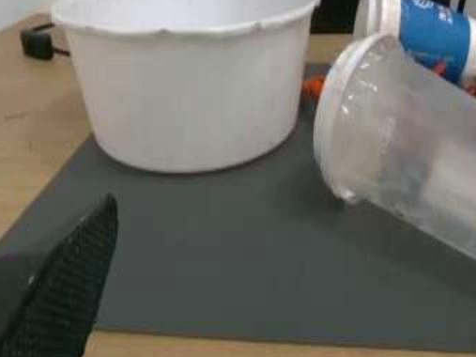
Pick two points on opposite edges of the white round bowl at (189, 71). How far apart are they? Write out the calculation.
True span ≈ 17.6 cm
Edges: (75, 71), (302, 71)
Span in the image = 302 - 75 = 227 px
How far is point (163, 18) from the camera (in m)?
0.497
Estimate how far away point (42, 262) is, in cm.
8.9
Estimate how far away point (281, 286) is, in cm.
25.9
